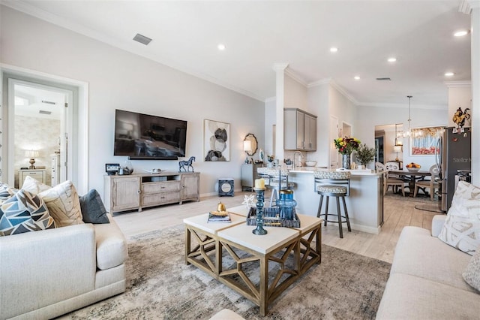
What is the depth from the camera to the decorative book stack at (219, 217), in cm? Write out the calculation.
Opposite edges: (208, 217), (230, 217)
Actual size parallel to the image plane ≈ 21.1 cm
Size in pixels = 230 − 208 = 22 px
Focal length ≈ 220 px
Distance from the camera = focal length × actual size ÷ size in pixels = 220 × 21.1 ÷ 22 = 211.0 cm
